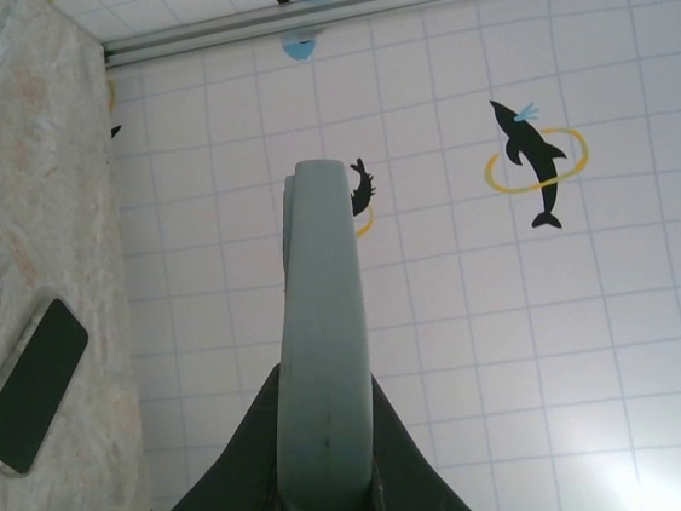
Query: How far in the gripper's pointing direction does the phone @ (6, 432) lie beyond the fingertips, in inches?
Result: Around 7.4 inches to go.
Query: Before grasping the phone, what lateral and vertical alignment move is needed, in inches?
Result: Go 9.9 inches to the left and 9.9 inches down.
